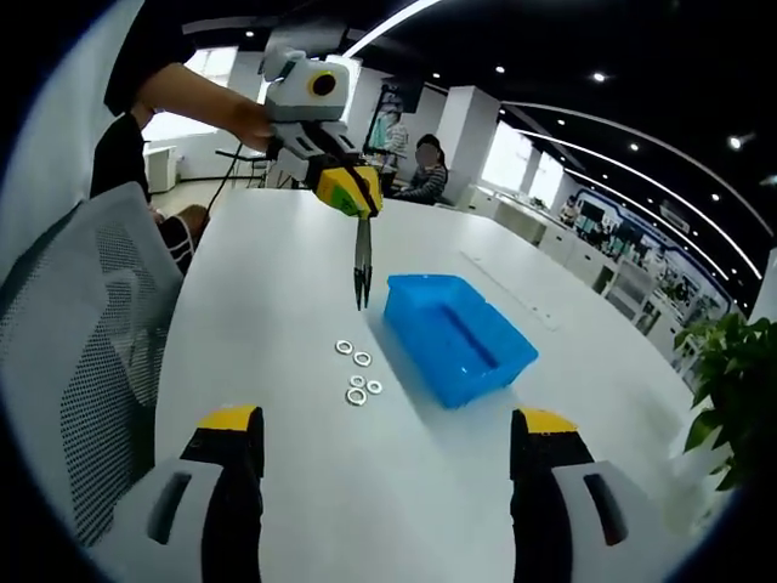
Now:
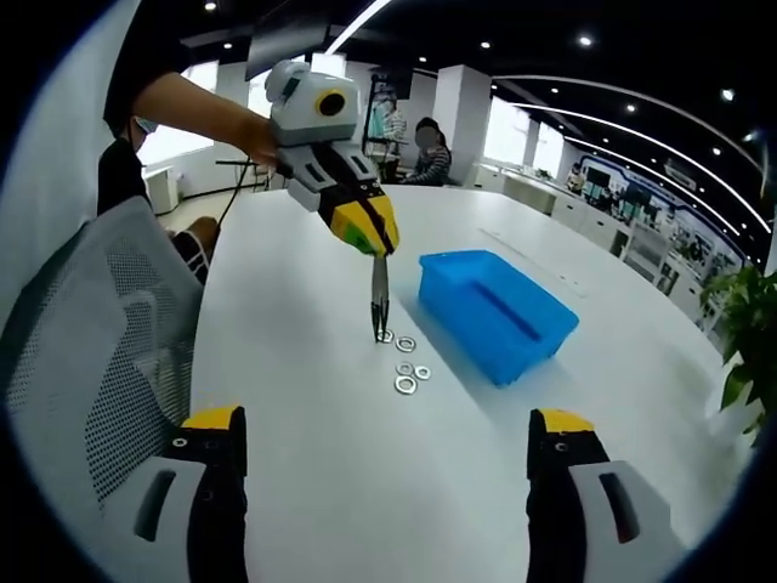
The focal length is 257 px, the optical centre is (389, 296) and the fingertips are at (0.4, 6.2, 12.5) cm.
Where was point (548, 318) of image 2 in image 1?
[508, 349]
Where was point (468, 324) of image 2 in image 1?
[425, 347]
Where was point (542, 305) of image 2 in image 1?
[503, 335]
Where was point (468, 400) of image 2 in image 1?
[415, 418]
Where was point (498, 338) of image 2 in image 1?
[451, 363]
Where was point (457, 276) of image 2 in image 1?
[423, 298]
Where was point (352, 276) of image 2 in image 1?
[325, 284]
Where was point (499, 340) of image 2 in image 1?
[452, 366]
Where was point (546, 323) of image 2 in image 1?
[506, 353]
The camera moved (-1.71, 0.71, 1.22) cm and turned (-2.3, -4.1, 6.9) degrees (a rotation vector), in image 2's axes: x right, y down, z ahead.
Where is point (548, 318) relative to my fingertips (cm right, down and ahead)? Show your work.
In image 1: (508, 349)
Lens distortion: too large to triangulate
Depth by eye: about 26.0 cm
Right of the camera: about 18.7 cm
Down from the camera: about 2.6 cm
From the fingertips = (right, down, depth) - fingertips = (18.7, 2.6, 26.0) - (0.4, 6.2, 12.5) = (18.3, -3.6, 13.5) cm
Between the fingers? no
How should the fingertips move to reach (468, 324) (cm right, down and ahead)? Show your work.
In image 1: (425, 347)
Lens distortion: too large to triangulate
Depth by eye: about 24.1 cm
Right of the camera: about 7.6 cm
Down from the camera: about 2.8 cm
From the fingertips = (right, down, depth) - fingertips = (7.6, 2.8, 24.1) - (0.4, 6.2, 12.5) = (7.2, -3.4, 11.6) cm
Between the fingers? no
